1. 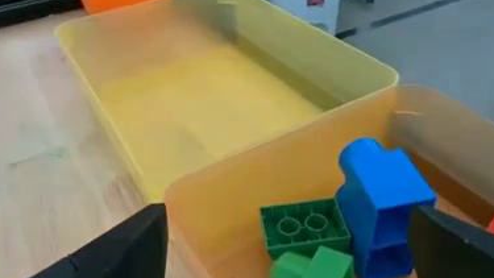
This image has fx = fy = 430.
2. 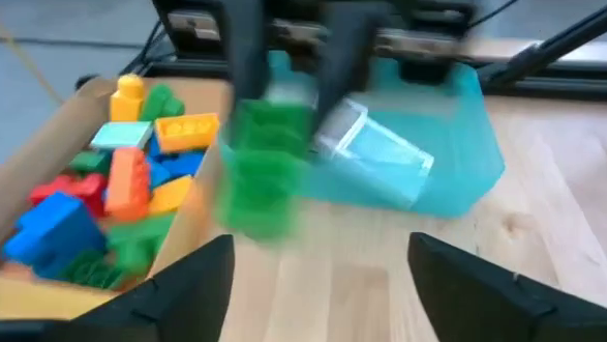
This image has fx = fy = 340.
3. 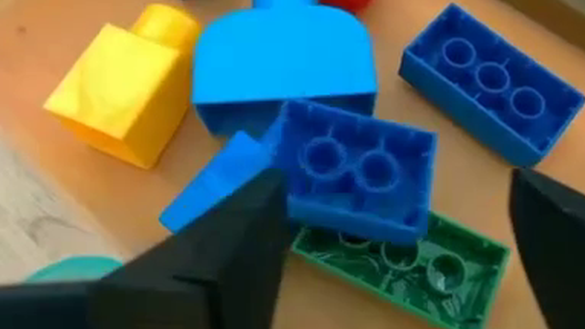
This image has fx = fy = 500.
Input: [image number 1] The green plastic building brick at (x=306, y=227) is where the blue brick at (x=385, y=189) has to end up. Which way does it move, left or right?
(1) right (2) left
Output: (2) left
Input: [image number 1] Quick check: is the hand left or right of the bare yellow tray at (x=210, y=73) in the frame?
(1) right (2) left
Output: (1) right
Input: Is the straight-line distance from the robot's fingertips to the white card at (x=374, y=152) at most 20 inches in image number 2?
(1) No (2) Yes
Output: (2) Yes
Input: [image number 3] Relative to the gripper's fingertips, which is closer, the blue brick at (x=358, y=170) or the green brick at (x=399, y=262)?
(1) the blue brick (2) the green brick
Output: (1) the blue brick
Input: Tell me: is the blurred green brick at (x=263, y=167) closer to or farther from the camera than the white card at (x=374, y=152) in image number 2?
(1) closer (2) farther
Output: (1) closer
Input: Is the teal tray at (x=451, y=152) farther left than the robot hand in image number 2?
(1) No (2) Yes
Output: (1) No
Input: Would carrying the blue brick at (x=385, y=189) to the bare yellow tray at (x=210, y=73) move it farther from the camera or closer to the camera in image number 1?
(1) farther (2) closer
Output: (1) farther
